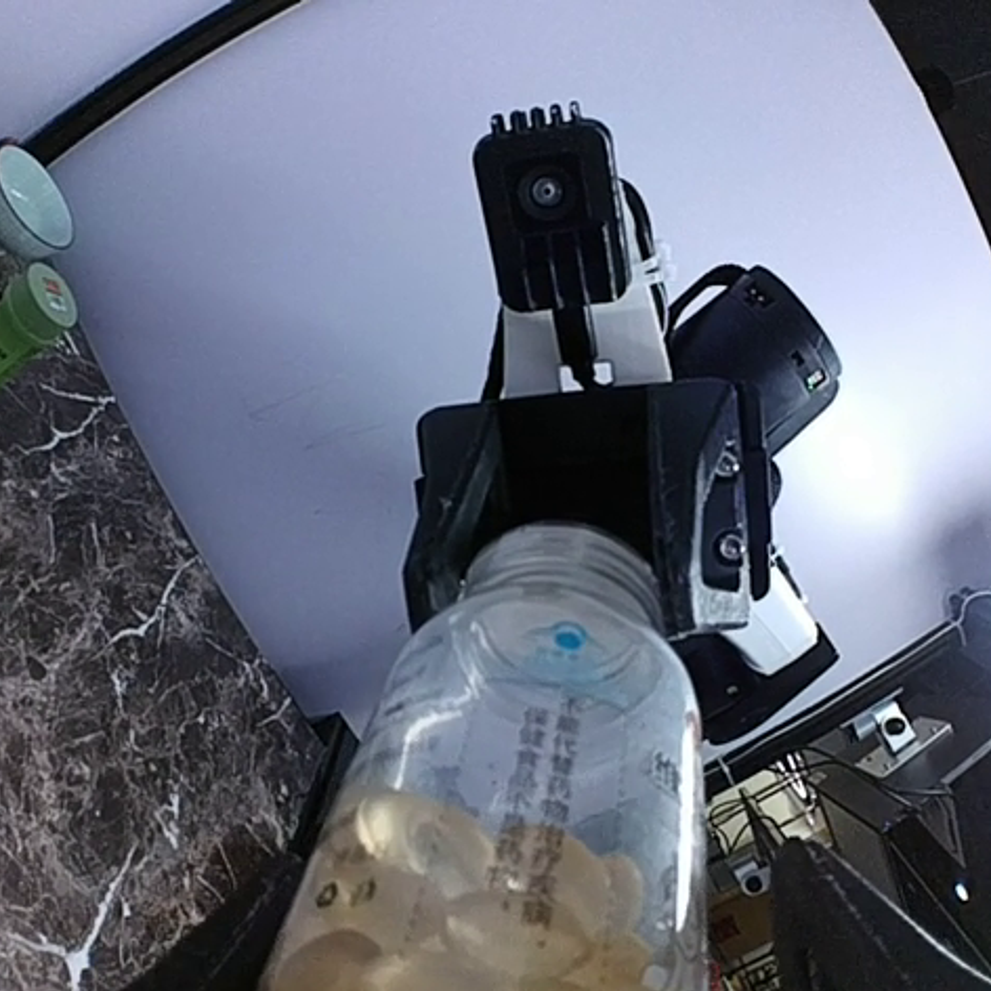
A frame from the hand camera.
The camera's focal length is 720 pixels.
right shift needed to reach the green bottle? no
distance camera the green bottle 0.356 m
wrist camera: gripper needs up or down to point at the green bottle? up
